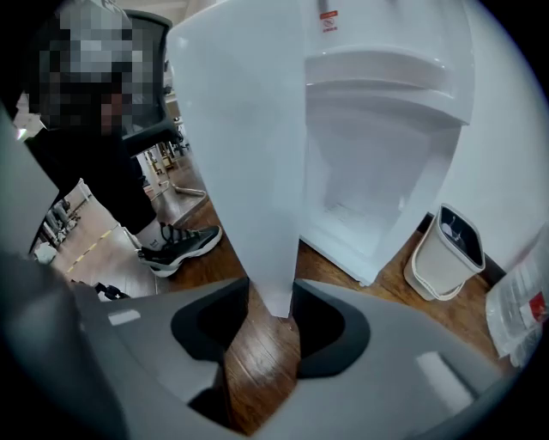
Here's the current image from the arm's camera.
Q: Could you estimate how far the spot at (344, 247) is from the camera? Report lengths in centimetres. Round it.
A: 33 cm
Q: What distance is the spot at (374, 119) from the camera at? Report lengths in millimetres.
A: 138 mm
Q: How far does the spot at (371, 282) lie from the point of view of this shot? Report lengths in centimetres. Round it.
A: 25 cm
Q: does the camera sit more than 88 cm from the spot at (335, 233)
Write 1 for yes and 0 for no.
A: 0
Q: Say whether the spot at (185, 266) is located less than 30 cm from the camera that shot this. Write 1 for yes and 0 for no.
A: 0
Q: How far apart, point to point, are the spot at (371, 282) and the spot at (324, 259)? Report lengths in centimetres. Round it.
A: 14 cm
